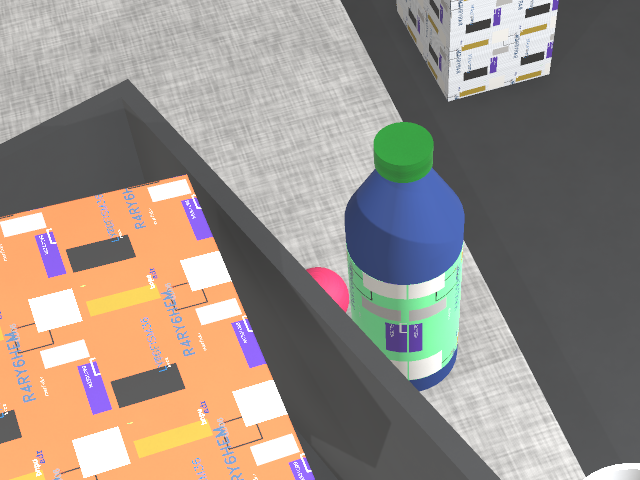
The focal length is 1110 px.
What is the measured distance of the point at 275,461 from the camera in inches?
18.20

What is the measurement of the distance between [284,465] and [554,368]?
4.025 feet

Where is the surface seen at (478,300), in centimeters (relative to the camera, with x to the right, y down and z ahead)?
(10.3, 3.9, 71.8)

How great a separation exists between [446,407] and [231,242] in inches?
7.28

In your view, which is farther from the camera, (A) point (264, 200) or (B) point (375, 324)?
(A) point (264, 200)

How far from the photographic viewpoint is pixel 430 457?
1.581 feet

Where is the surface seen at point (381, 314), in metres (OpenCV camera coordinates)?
(0.034, 0.042, 0.619)

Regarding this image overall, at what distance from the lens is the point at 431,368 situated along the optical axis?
663mm

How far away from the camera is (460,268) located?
61.6 cm

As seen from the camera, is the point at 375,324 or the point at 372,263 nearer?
the point at 372,263

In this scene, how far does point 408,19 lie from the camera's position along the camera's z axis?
2.090 metres

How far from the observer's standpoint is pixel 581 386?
5.278 ft

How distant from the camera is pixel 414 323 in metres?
0.620

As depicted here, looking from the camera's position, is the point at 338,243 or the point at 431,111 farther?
the point at 431,111

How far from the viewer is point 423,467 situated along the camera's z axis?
0.497 metres

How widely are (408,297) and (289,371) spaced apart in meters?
0.077

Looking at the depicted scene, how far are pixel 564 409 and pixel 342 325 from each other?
3.773 ft

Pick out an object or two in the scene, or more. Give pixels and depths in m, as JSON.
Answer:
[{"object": "bottle", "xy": [407, 256], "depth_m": 0.576}]
